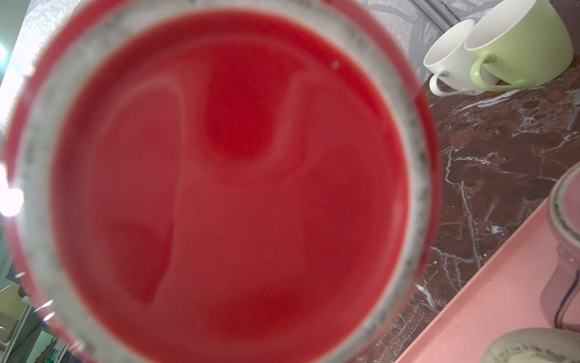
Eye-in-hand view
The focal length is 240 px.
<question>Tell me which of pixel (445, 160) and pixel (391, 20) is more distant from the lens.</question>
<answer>Pixel (391, 20)</answer>
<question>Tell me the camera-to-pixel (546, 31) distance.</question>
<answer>12.7 inches</answer>
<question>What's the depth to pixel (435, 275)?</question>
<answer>13.5 inches</answer>
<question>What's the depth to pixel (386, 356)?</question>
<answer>13.3 inches</answer>
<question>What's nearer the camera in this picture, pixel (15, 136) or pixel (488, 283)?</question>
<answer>Pixel (15, 136)</answer>
